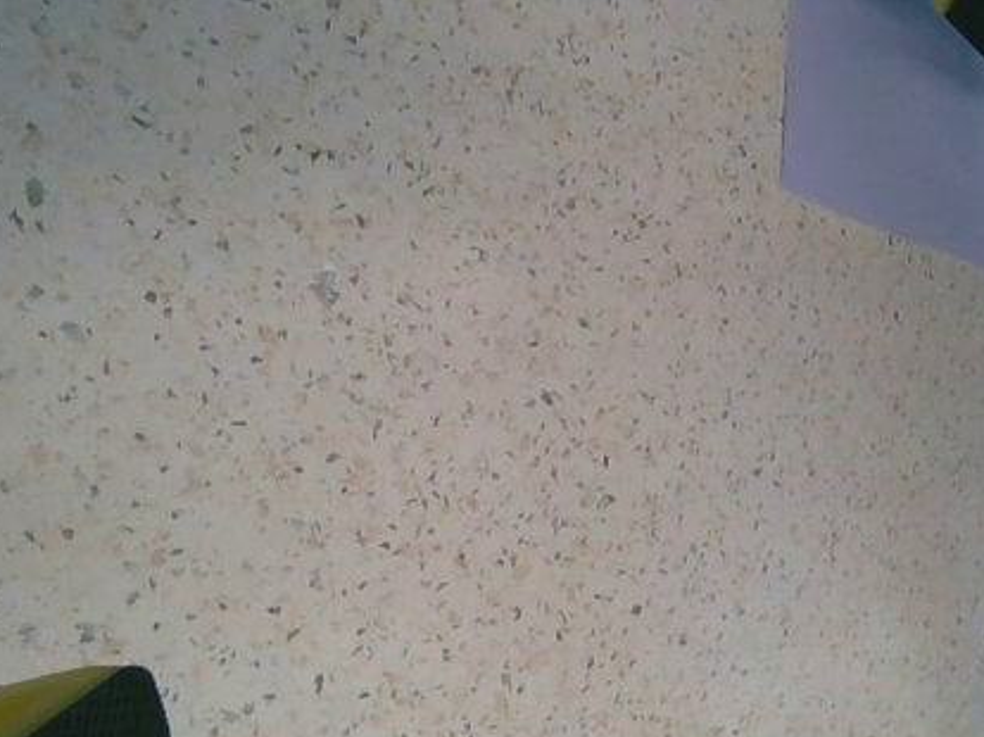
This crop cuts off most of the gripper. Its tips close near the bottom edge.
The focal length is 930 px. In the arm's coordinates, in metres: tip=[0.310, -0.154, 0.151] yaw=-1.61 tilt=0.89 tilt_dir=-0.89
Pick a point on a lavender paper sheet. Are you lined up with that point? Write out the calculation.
Lavender paper sheet: pixel (902, 129)
Going straight down, the gripper lands at: (163, 568)
Error right in the image ~ 0.294 m
Error up in the image ~ 0.162 m
Image right, in the arm's axes = (cos(yaw), sin(yaw)) = (cos(-1.61), sin(-1.61)) = (-0.039, -0.999)
Image up, in the arm's axes = (-sin(yaw), cos(yaw)) = (0.999, -0.039)
Move = error right * image right + error up * image up = 0.294 * (-0.039, -0.999) + 0.162 * (0.999, -0.039) = (0.150, -0.300) m
Target = tip + move = (0.310, -0.154) + (0.150, -0.300) = (0.460, -0.454) m
Distance to move = sqrt(0.150**2 + (-0.300)**2) = 0.335 m
Lined up (within 0.02 m)? 0.335 >= 0.02, so no
